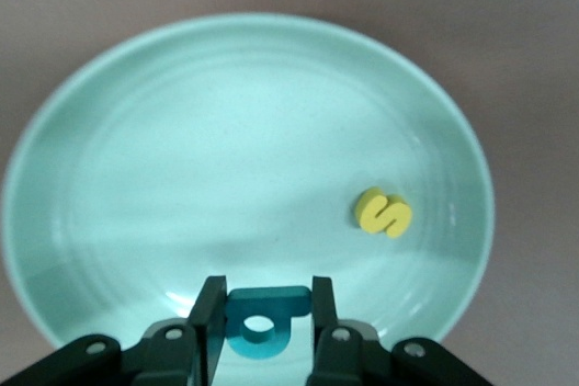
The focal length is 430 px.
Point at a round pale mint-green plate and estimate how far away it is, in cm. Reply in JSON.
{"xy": [216, 146], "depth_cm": 18.0}
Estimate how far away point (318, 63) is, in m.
0.165
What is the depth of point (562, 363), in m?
0.255
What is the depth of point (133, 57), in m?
0.145
